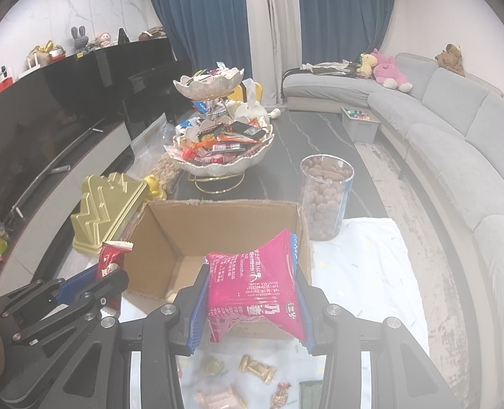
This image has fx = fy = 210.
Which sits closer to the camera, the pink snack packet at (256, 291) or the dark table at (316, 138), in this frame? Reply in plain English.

The pink snack packet, by the look of it.

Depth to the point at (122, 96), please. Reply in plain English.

Looks like 1.283 m.

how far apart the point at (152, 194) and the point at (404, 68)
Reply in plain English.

Best guess: 2.563 m.

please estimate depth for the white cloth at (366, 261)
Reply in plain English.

Depth: 0.348 m.

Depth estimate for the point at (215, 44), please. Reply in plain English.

I'd estimate 1.896 m.

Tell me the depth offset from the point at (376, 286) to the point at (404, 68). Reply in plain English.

1.142 m, approximately.

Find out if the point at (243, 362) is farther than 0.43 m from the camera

No

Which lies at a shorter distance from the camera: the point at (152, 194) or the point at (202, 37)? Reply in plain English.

The point at (152, 194), I think.

